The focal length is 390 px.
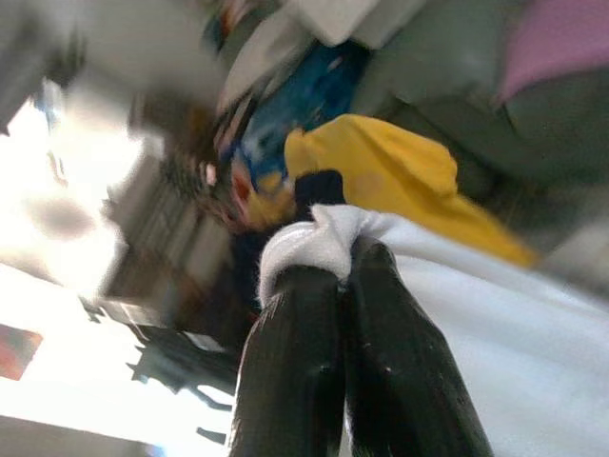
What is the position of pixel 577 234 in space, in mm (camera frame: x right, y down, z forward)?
(627, 12, 894)

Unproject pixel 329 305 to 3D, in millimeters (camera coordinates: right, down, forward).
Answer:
(4, 13, 69)

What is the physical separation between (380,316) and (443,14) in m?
0.949

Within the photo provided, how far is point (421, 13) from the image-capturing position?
2.907 ft

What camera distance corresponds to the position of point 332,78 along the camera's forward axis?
966 millimetres

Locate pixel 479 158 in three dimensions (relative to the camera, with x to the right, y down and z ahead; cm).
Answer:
(42.2, -17.4, 94.7)

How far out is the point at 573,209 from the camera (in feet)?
3.046

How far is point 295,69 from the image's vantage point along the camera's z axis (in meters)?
0.947

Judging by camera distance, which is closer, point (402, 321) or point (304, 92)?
point (402, 321)

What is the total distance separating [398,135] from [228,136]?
1.487 feet

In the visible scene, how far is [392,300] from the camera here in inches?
2.70

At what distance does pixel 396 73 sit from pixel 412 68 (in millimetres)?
46

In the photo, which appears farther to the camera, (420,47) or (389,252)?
(420,47)

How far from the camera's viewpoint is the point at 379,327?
0.064m

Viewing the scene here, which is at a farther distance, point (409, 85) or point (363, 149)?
point (409, 85)

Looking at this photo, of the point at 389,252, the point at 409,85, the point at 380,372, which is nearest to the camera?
the point at 380,372

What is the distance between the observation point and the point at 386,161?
0.640 metres

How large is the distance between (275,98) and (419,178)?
0.452 metres

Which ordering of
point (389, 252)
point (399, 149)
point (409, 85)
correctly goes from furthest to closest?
point (409, 85) → point (399, 149) → point (389, 252)

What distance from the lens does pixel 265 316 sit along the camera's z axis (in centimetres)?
6.9

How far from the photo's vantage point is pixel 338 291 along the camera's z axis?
0.075 m

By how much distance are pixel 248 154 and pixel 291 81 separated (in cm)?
21.6

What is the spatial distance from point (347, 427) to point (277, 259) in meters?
0.033
